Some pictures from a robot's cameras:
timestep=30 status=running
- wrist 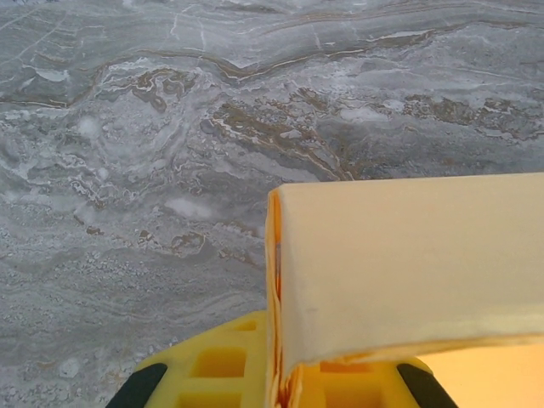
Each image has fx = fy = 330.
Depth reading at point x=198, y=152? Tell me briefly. Looking through the camera, point x=198, y=152 is about 0.25 m away.
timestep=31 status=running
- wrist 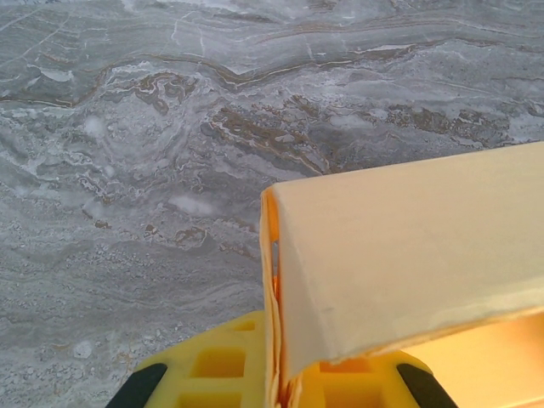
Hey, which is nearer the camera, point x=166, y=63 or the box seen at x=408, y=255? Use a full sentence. Of point x=166, y=63 and the box seen at x=408, y=255, the camera is closer to the box seen at x=408, y=255.
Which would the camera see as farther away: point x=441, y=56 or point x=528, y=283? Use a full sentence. Measured from the camera, the farther of point x=441, y=56 and point x=528, y=283 is point x=441, y=56.
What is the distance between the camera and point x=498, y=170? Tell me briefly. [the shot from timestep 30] The distance between the lens and point x=498, y=170 is 0.25 m.
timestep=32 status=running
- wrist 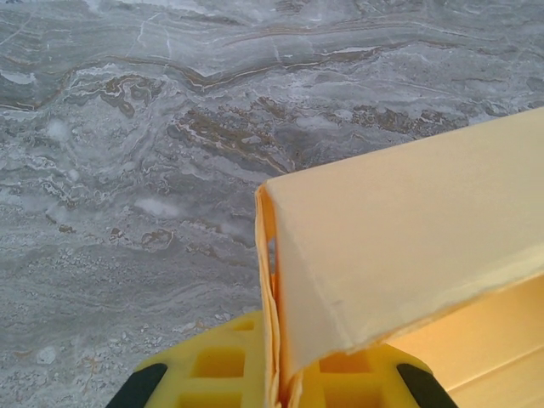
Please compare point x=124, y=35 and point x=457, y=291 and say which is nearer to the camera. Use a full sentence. The nearer to the camera, of point x=124, y=35 and point x=457, y=291, is point x=457, y=291.
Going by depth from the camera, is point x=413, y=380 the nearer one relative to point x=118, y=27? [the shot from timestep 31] Yep.
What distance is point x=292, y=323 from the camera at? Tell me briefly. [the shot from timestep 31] The distance from the camera to point x=292, y=323 is 0.07 m.
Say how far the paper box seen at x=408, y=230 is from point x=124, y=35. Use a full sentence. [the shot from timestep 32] Measured point to point, the paper box seen at x=408, y=230 and point x=124, y=35 are 0.35 m apart.
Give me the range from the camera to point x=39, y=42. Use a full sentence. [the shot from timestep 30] Seen from the camera, point x=39, y=42 lies at a depth of 0.30 m.
